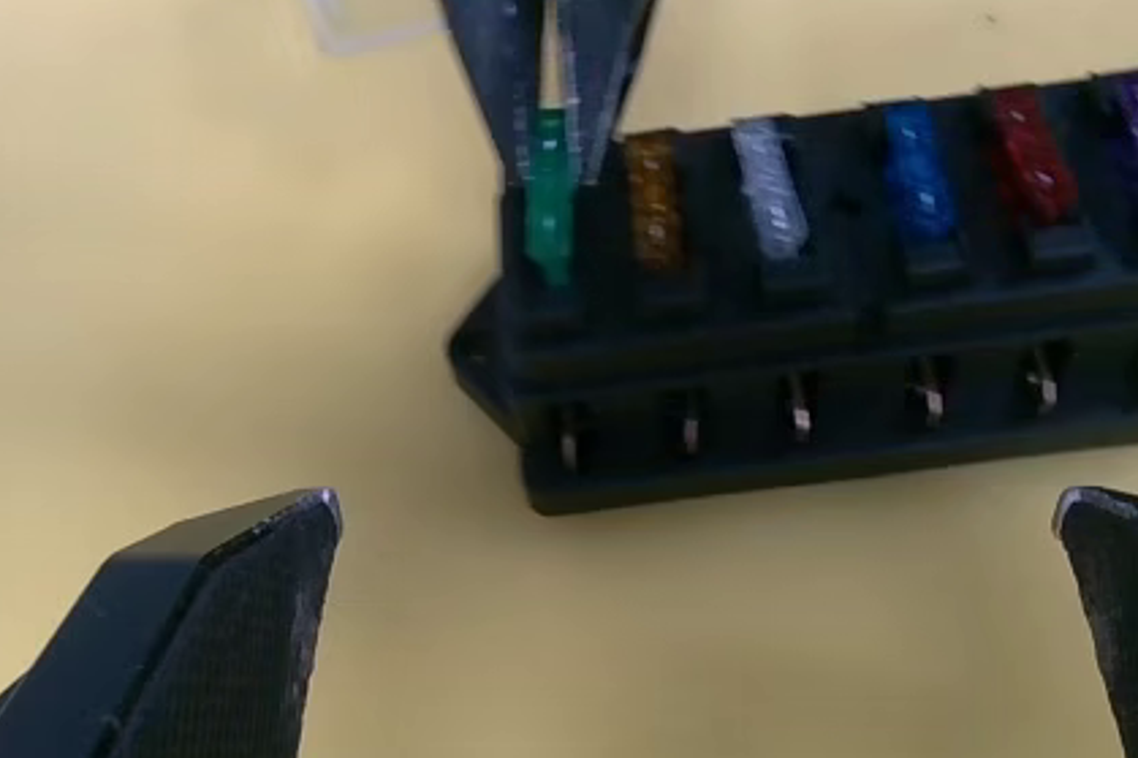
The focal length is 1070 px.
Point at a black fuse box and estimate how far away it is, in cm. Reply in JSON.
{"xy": [886, 349], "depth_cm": 13.9}
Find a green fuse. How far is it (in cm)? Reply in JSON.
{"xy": [549, 169], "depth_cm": 13.3}
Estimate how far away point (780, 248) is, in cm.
13.5
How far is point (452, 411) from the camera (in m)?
0.172
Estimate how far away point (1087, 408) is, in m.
0.147
